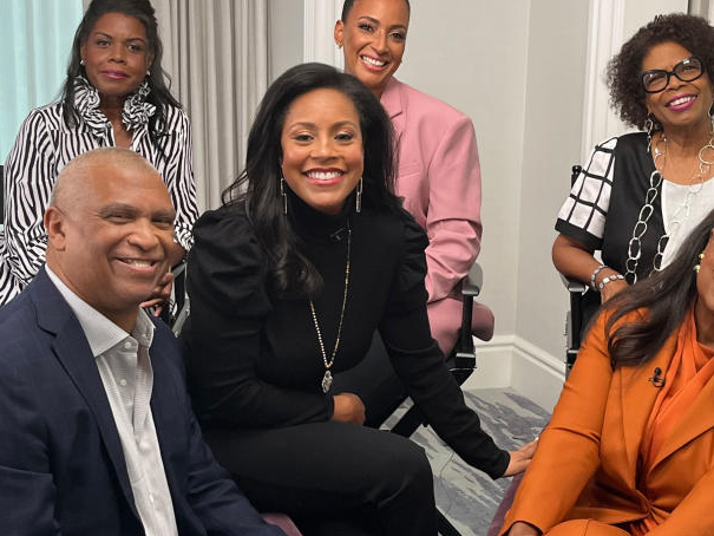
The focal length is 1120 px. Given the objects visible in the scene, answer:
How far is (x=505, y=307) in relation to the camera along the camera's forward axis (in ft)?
14.7

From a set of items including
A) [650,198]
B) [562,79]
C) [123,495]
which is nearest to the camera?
[123,495]

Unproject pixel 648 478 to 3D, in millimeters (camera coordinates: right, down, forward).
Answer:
(513, 371, 2000)

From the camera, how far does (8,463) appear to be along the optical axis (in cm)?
147

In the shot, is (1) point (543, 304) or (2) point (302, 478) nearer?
(2) point (302, 478)

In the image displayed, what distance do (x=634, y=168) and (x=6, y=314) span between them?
185cm

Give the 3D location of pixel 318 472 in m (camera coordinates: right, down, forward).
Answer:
(-0.07, 0.36, 2.00)

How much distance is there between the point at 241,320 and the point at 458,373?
3.18 feet

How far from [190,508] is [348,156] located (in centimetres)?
70

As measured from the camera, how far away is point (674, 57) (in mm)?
2879

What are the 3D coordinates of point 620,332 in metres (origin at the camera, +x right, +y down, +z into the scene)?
(0.49, 0.12, 2.09)

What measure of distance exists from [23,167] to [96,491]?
1733mm

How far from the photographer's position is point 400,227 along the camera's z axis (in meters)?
2.25

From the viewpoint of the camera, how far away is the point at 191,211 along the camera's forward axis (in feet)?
10.8

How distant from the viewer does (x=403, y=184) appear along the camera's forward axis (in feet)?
10.3

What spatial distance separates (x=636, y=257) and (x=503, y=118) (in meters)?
1.54

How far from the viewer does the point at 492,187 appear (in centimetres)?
438

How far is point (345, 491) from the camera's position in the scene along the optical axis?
201cm

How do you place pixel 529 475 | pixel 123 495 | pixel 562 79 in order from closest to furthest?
pixel 123 495 → pixel 529 475 → pixel 562 79

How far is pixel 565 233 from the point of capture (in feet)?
10.0

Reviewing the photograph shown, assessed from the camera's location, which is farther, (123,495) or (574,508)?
(574,508)

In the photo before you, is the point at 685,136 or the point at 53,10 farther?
the point at 53,10

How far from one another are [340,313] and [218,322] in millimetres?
274
